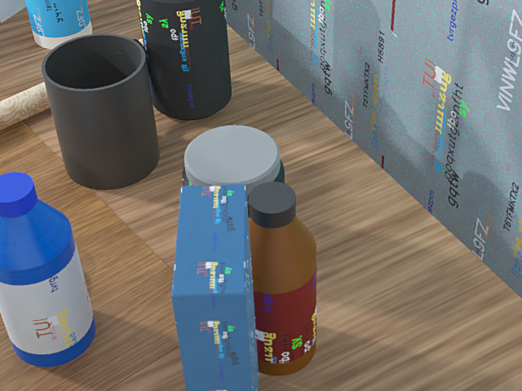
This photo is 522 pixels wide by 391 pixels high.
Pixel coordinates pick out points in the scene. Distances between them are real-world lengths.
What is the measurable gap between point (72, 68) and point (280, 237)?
32.8 centimetres

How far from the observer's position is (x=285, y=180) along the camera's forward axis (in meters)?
0.800

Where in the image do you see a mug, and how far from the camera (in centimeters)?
(105, 116), 74.5 centimeters

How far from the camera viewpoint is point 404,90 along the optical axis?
2.991 ft

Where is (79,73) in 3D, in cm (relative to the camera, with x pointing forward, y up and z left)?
(80.8, 11.1, 16.5)

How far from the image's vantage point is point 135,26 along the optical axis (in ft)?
3.304

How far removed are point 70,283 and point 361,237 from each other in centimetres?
25.1

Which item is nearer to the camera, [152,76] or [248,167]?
[248,167]

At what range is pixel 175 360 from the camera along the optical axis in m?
0.655

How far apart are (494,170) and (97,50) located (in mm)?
380

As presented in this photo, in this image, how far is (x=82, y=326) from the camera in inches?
25.56

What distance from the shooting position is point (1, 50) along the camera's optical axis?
3.218 ft

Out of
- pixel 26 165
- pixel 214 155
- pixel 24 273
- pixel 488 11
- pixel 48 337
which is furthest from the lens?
pixel 26 165

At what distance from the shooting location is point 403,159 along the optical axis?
0.965 m

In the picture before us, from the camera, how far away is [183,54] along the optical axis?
81.5cm

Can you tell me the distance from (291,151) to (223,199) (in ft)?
1.078

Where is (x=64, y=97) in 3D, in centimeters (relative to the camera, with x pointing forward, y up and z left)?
(73.6, 8.1, 16.2)

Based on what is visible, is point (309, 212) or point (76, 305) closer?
point (76, 305)
